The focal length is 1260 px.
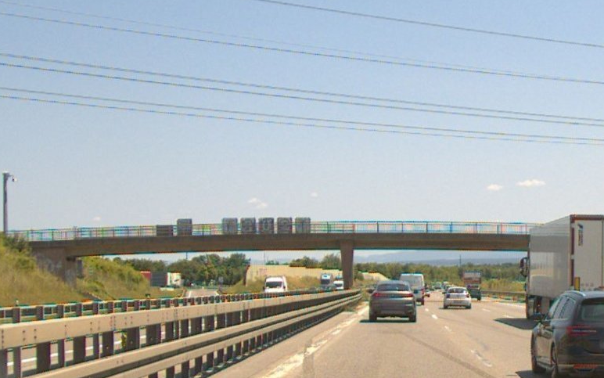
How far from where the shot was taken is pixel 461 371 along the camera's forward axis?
21672 millimetres

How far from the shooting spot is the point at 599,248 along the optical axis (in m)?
43.5

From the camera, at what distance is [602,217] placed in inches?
1709

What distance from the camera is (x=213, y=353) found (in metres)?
22.6

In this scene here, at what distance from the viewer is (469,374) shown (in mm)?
21073

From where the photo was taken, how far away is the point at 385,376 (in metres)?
20.6

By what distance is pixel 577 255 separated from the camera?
1707 inches
